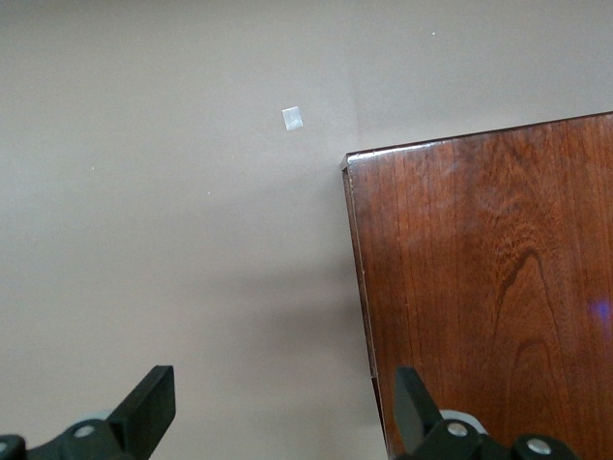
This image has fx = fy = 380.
line length the surface at (591,30) to the surface at (355,446): 27.8 inches
distance camera to the surface at (591,30): 20.1 inches
the surface at (579,107) distance from the surface at (150,45): 24.3 inches
depth reading for the surface at (355,446): 23.8 inches
the surface at (115,60) ↔ the surface at (379,55) distance: 15.0 inches
the surface at (379,55) z distance from camera: 20.8 inches
which nearer the surface at (579,107) vs the surface at (414,359): the surface at (414,359)
the surface at (115,60) camera depth: 21.5 inches
